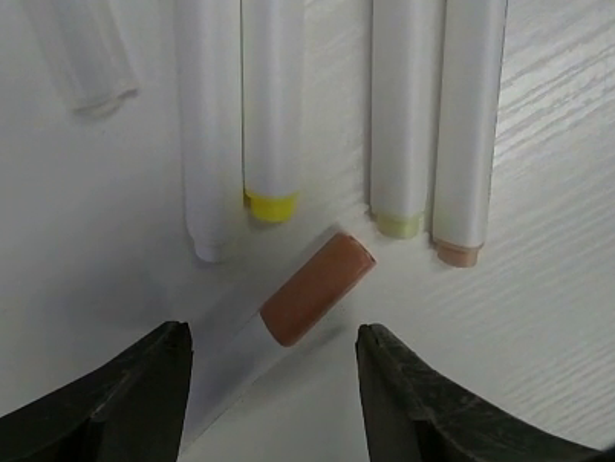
> Pixel <25, 325> — depth (cm)? Digits only.
14.7
> pixel <86, 40> vs pixel <318, 346>, which is further away
pixel <318, 346>
> I'd like the distance from the camera to pixel <447, 118>. Measure in cm. Digits only.
13.8
